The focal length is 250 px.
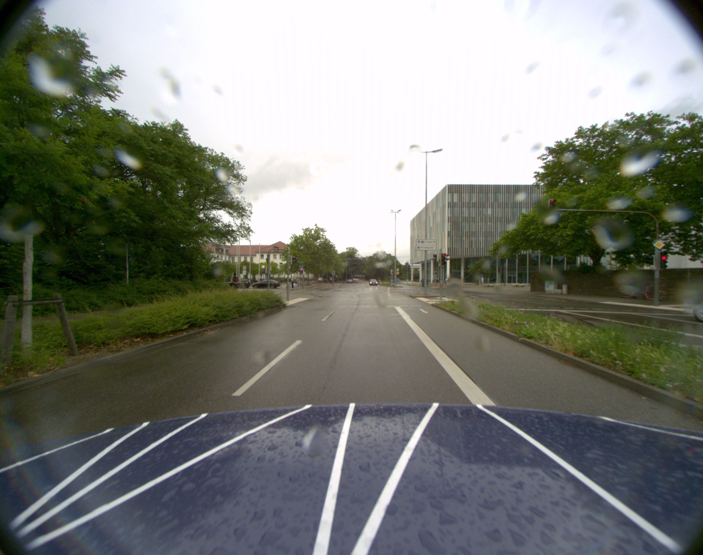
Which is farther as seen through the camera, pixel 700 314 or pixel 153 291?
pixel 153 291

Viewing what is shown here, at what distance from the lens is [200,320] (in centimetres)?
728

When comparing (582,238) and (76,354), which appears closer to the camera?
(76,354)

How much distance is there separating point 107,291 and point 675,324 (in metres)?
24.0

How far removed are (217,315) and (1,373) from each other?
15.0 ft

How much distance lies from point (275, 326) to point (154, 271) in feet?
34.2

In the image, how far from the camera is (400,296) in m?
22.1

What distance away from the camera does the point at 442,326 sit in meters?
8.52

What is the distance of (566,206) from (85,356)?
28.1 metres

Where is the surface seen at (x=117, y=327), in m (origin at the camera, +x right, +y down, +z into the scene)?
(-5.59, 1.13, 5.86)

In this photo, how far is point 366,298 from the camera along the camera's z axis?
68.2 feet

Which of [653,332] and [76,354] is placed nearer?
[653,332]

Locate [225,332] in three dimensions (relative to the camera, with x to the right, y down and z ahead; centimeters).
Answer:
(-408, 166, 791)

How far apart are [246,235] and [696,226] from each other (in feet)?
139

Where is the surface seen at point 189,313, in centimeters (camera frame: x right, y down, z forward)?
(-485, 101, 736)

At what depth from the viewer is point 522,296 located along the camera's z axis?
2530 cm

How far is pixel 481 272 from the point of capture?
5225 cm

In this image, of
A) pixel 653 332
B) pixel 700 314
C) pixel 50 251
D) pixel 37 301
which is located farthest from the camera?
pixel 50 251

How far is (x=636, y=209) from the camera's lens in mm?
15786

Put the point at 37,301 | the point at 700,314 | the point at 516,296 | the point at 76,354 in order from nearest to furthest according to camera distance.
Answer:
the point at 76,354
the point at 37,301
the point at 700,314
the point at 516,296

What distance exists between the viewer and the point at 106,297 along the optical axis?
35.8ft

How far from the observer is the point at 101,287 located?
11357mm

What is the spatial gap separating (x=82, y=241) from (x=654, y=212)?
3487 centimetres
